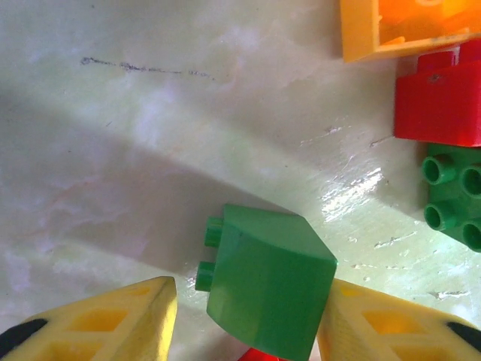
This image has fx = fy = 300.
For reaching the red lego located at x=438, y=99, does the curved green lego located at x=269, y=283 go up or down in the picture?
up
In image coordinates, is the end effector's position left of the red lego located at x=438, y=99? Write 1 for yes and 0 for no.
1
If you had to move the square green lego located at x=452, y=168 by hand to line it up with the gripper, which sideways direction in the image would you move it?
left
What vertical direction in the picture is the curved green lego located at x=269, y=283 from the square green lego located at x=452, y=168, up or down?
down
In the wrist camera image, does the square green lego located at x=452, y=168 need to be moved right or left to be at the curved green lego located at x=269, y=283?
left
